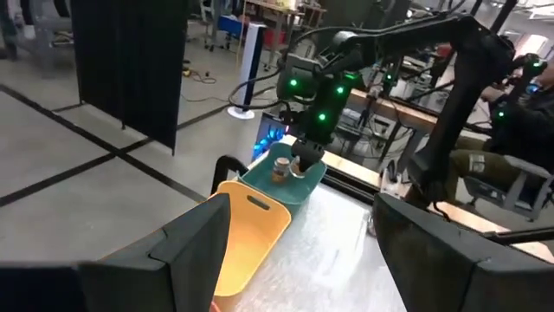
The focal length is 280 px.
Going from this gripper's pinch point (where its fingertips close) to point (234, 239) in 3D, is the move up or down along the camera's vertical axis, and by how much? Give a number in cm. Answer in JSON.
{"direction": "down", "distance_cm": 12.5}

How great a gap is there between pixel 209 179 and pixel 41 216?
946mm

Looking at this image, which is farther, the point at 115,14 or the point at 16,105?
the point at 16,105

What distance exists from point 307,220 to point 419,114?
1277mm

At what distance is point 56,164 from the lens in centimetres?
177.2

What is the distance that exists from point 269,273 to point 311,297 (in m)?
0.076

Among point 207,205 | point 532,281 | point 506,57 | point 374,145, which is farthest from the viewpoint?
point 374,145

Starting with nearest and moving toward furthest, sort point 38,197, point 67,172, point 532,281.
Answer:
point 532,281 < point 38,197 < point 67,172

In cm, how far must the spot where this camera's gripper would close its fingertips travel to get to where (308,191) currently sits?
53.9

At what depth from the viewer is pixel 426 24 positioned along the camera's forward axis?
1.490 ft

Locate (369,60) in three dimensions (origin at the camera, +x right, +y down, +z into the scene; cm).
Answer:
(14.6, -15.9, 45.2)

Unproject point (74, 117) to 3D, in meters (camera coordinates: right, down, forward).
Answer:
(-1.678, -0.336, 2.273)

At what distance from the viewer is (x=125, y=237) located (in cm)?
144.5

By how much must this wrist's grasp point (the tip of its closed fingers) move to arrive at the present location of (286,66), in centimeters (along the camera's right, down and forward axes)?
(0.3, -17.3, 35.9)

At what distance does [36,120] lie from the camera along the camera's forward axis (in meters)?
2.118

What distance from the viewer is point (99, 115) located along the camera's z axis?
2379 millimetres

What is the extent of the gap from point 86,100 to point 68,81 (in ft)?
2.060

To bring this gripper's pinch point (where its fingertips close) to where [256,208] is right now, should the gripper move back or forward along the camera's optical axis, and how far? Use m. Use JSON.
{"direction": "forward", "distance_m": 0.401}

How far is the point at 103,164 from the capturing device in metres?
1.877

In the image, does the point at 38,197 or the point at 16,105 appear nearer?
the point at 38,197

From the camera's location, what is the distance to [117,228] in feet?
4.853

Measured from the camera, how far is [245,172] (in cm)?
62.5

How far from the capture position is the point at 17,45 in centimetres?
288.7

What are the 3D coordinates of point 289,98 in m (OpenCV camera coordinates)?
(0.019, -0.106, 0.496)

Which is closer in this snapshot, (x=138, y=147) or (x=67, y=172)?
(x=67, y=172)

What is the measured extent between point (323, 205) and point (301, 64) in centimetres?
32.7

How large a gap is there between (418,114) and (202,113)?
2.087 m
